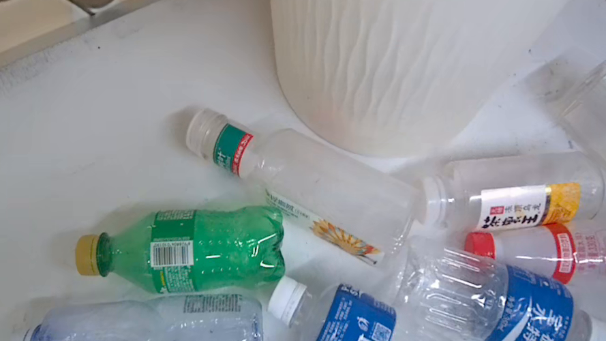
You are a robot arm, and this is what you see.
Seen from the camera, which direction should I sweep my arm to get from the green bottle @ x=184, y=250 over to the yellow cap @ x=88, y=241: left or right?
left
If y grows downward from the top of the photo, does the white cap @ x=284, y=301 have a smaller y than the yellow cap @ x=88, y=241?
no
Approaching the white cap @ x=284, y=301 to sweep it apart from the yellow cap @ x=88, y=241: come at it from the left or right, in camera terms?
left
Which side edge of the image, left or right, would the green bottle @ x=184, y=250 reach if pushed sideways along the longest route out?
right
